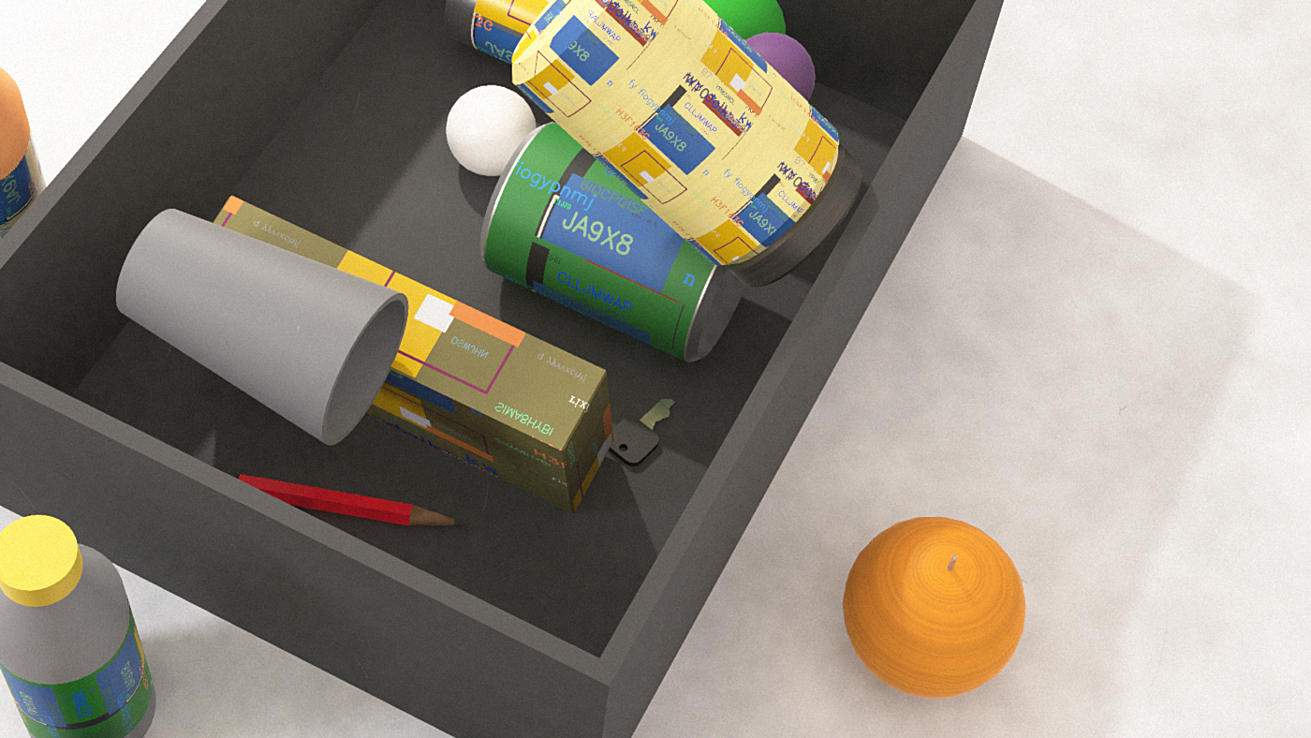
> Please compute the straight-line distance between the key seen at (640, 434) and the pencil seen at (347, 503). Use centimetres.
13.3cm
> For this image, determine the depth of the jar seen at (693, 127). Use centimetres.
84.5cm
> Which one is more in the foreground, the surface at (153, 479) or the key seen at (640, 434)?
The surface at (153, 479)
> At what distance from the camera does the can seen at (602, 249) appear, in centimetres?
93.1cm
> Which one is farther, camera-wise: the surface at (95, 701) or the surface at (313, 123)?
The surface at (313, 123)
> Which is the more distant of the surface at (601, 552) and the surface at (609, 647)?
The surface at (601, 552)
